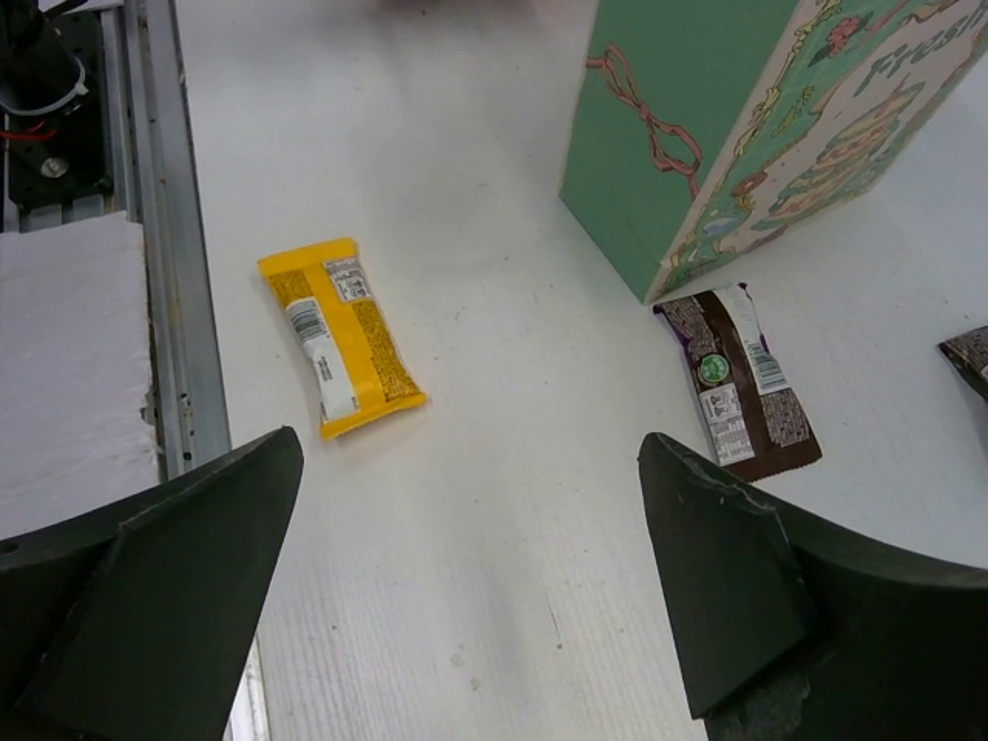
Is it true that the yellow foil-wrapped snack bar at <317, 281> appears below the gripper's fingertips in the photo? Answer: No.
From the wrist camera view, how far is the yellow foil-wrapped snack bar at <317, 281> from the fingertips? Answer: Around 27.7 cm, I'd say.
